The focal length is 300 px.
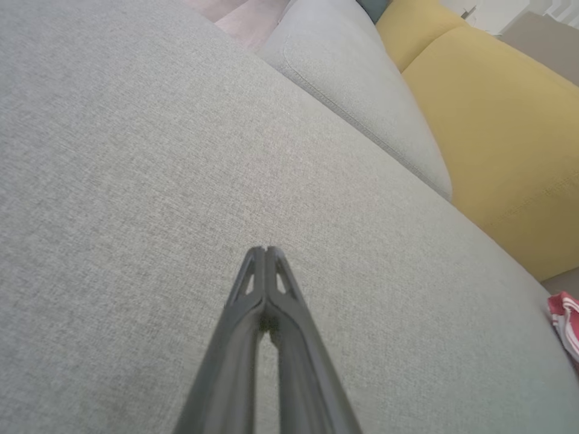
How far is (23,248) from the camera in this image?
0.375ft

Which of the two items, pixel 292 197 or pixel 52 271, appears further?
pixel 292 197

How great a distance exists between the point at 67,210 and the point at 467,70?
131.4cm

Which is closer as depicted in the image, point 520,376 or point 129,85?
point 129,85

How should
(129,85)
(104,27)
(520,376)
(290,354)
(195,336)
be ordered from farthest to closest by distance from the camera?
(520,376) > (104,27) > (129,85) > (195,336) > (290,354)

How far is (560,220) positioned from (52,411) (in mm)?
892

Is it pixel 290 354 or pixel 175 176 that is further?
pixel 175 176

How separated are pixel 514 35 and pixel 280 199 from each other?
1897mm

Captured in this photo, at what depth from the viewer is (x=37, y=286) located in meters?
0.111

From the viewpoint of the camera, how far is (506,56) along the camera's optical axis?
99.2 centimetres

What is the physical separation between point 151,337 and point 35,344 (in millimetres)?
44

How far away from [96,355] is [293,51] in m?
0.659

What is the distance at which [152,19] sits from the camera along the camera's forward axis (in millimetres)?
284

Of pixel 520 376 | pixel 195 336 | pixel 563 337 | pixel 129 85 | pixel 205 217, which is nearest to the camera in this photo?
pixel 195 336

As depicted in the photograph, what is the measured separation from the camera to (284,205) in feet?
0.733

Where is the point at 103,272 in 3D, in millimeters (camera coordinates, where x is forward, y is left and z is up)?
(128, 86, -26)

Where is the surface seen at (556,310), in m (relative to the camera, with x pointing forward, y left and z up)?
(0.443, -0.392, -0.137)

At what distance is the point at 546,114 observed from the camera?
733 millimetres

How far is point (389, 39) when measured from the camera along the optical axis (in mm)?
1905

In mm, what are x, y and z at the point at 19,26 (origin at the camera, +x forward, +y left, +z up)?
(179, 181, 129)

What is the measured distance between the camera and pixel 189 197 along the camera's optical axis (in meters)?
0.177

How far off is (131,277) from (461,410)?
0.252m

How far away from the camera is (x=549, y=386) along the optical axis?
12.79 inches
